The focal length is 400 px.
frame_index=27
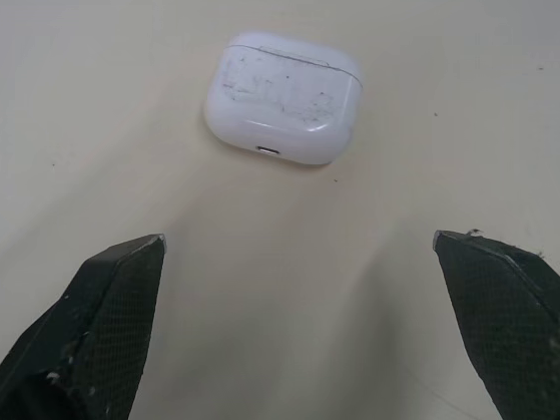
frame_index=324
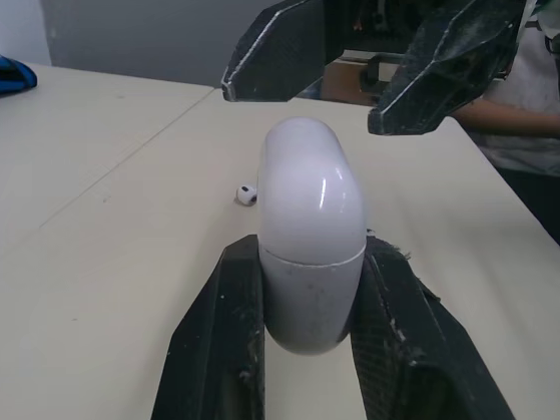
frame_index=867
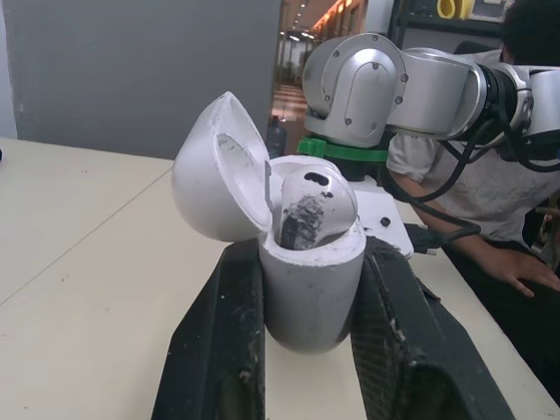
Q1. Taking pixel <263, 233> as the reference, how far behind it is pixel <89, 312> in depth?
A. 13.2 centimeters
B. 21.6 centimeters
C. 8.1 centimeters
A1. B.

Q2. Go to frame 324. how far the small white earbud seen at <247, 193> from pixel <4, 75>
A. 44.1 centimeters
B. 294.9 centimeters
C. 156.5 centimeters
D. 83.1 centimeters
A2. A.

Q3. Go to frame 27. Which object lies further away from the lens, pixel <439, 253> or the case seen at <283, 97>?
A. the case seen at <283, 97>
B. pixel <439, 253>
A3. A.

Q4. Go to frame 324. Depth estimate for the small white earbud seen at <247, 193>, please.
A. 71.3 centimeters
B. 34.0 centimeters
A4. B.

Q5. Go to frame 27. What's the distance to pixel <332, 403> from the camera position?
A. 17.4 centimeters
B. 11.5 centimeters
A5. B.

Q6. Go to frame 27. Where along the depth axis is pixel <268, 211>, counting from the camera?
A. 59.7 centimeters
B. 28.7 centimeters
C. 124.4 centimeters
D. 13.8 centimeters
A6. D.

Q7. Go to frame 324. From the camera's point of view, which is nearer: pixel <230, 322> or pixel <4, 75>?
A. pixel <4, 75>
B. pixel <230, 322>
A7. B.

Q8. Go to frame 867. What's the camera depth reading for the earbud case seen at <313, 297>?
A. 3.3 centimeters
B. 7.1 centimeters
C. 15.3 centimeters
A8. B.

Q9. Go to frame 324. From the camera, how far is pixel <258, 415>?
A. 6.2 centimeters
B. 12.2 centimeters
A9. A.

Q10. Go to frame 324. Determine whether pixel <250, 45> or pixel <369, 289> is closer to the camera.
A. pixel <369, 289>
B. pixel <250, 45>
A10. A.

